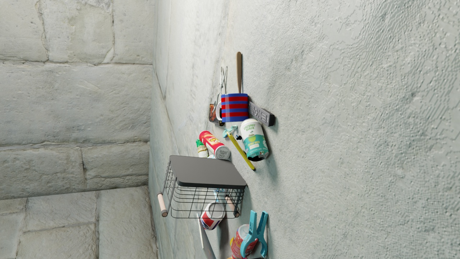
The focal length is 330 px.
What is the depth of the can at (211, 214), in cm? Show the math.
Edges: (222, 203), (203, 226)
Real size across the line of sight ≈ 10.8 cm
Size in pixels = √((222 − 203)² + (226 − 203)²) = 30 px
Distance = focal length × real size / size in pixels = 330 × 10.8 / 30 = 118.8 cm
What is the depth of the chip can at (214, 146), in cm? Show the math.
Edges: (200, 133), (228, 158)
Real size across the line of sight ≈ 13.5 cm
Size in pixels = √((228 − 200)² + (158 − 133)²) = 38 px
Distance = focal length × real size / size in pixels = 330 × 13.5 / 38 = 117.2 cm
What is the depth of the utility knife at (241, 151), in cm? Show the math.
Edges: (231, 128), (254, 171)
Real size across the line of sight ≈ 12.8 cm
Size in pixels = √((254 − 231)² + (171 − 128)²) = 49 px
Distance = focal length × real size / size in pixels = 330 × 12.8 / 49 = 86.2 cm
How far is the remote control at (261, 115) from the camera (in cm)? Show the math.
Edges: (248, 106), (274, 123)
Real size across the line of sight ≈ 7.7 cm
Size in pixels = √((274 − 248)² + (123 − 106)²) = 31 px
Distance = focal length × real size / size in pixels = 330 × 7.7 / 31 = 82.0 cm
